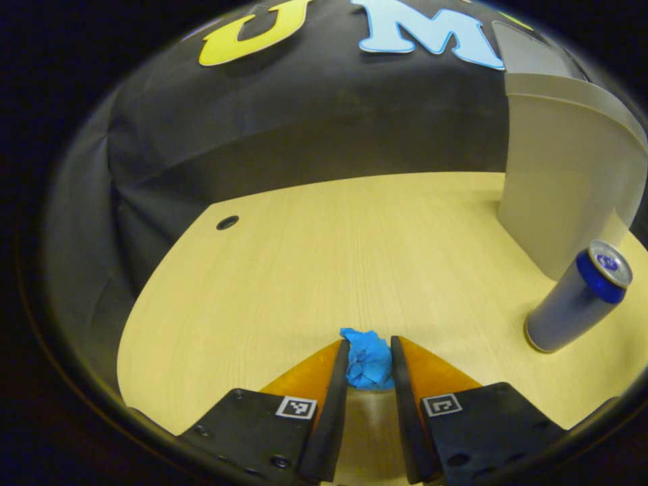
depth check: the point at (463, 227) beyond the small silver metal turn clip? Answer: can't see any small silver metal turn clip
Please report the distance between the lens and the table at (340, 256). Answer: 281 mm
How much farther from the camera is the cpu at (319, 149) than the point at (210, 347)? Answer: not in view
